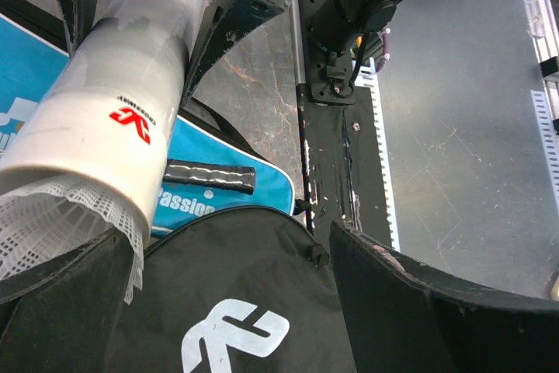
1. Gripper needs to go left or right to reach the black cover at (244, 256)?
Right.
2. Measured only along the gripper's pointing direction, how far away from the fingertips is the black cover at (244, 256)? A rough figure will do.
About 8cm.
